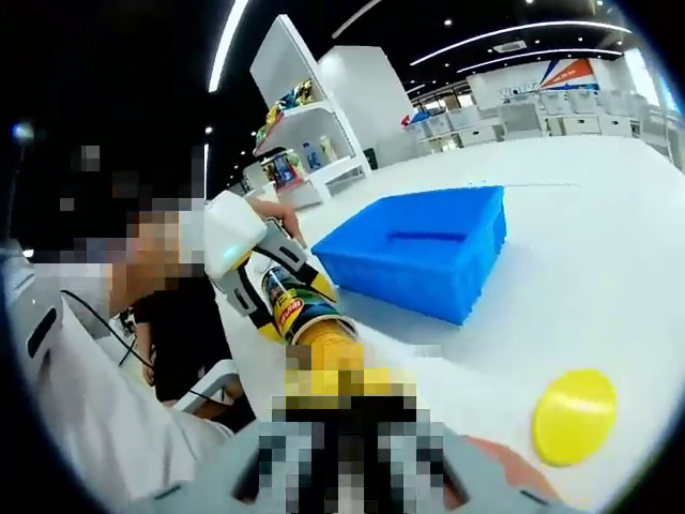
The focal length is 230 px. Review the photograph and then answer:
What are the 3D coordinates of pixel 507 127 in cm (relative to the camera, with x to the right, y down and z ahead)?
(147.1, -124.4, 151.5)

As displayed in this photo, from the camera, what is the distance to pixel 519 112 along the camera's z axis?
1.307m

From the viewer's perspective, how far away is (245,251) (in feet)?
0.559

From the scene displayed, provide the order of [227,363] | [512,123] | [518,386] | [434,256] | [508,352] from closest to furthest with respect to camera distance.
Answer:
[518,386] < [508,352] < [434,256] < [227,363] < [512,123]

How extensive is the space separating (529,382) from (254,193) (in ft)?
3.893

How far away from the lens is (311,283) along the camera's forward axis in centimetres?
27.5

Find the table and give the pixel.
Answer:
[599, 269]

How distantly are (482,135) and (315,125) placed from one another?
5.403 ft

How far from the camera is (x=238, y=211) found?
6.92 inches

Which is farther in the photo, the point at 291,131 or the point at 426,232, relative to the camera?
the point at 291,131

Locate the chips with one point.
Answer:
[331,344]

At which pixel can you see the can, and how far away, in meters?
(290, 305), 0.225 meters

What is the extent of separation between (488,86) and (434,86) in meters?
1.649

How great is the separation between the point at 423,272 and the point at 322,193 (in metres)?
0.994

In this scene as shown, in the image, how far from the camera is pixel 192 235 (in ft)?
0.507

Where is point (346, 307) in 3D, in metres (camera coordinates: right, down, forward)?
(-0.010, 0.067, 0.300)

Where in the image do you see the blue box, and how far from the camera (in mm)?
(417, 251), 334 mm

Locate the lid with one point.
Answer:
(576, 416)

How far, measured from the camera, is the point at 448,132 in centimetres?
206.4

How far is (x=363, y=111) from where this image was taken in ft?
7.608

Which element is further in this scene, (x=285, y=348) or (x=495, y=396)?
(x=285, y=348)

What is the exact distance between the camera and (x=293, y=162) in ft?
3.597
